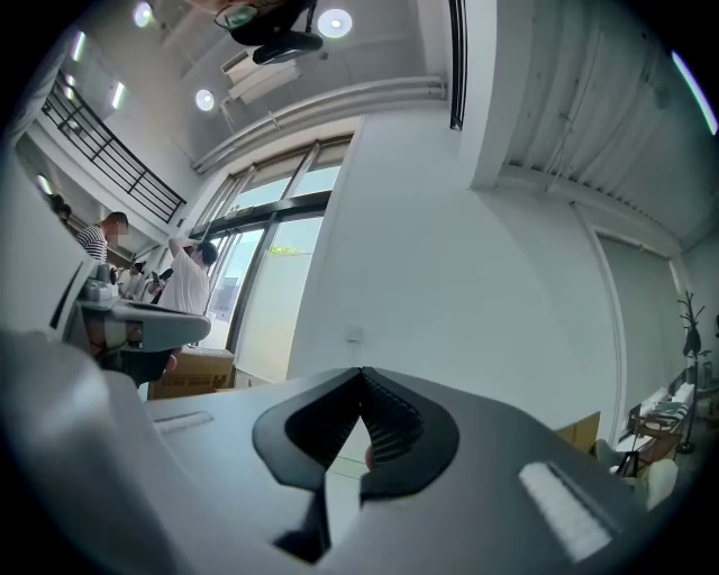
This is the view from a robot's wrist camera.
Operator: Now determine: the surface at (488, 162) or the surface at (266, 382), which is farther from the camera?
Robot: surface at (266, 382)
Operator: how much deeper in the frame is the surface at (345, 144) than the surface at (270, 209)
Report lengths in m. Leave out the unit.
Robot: 0.64
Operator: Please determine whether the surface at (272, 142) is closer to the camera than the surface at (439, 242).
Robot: No
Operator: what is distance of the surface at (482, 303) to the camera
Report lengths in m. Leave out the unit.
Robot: 0.82
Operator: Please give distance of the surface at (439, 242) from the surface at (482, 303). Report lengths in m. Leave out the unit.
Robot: 0.46
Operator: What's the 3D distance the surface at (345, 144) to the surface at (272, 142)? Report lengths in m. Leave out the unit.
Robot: 1.64
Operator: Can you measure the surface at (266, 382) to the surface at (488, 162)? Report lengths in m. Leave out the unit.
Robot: 2.42
